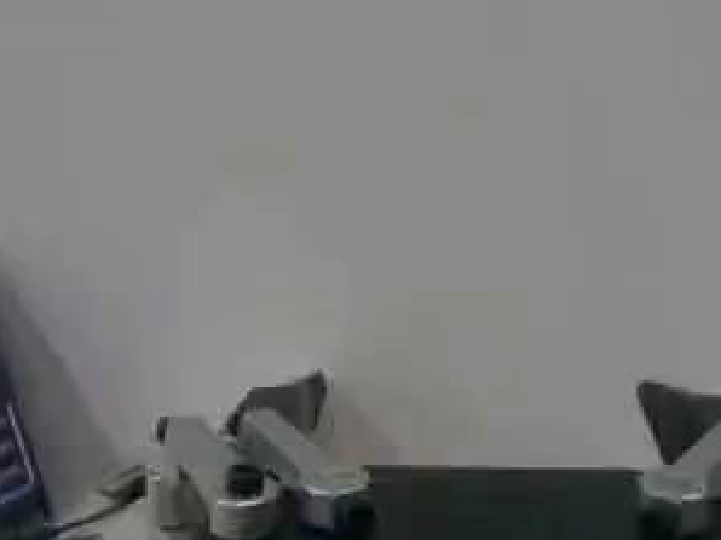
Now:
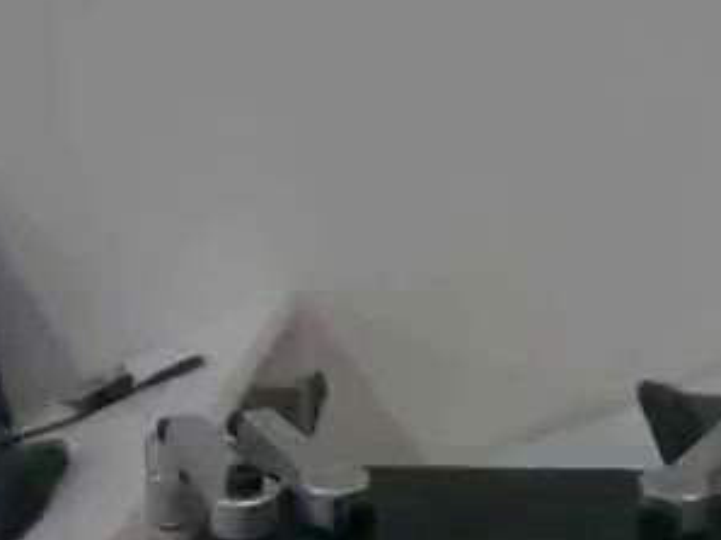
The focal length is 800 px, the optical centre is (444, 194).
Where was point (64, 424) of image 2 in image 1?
[102, 516]
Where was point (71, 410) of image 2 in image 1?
[109, 500]
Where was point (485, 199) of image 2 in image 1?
[517, 275]
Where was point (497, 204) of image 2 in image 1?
[529, 279]
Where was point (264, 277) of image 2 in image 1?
[299, 359]
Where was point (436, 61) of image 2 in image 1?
[463, 139]
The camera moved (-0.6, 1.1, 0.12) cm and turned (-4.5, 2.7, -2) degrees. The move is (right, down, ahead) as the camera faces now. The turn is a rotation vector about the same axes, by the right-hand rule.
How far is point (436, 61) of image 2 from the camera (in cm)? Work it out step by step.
Same point in image 1: (463, 139)
Lens distortion: small
Corrected for the turn = (463, 139) rotated by (4.5, -2.7, 2) degrees = (428, 75)
Parallax in y = 75 - 61 = 14 px
Pixels from centre = 75 - 194 = -119 px
Depth = (focal length · move down - pixels from centre · move ahead) / parallax = (800 · 1.1 - (-119) · 0.12) / 14 = (880 - (-14.28)) / 14 = 894.28 / 14 = 63.9 cm
